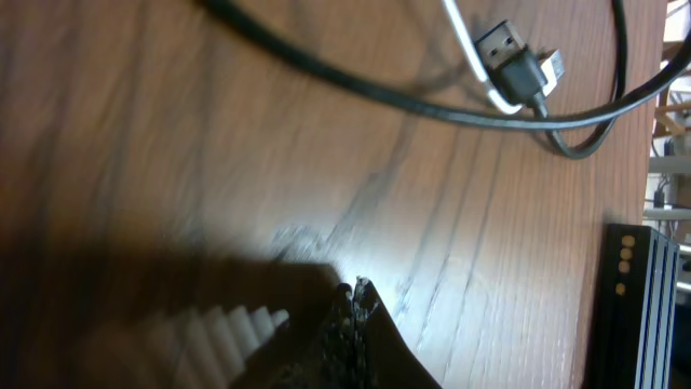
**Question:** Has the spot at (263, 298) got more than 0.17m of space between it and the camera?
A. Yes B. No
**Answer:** B.

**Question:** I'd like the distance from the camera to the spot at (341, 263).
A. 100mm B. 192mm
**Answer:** A.

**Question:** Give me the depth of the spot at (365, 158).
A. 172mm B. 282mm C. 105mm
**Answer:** C.

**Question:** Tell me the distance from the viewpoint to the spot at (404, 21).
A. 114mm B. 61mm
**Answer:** A.

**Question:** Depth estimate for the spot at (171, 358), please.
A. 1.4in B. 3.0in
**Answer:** B.

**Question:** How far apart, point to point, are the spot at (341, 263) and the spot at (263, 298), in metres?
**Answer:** 0.024m

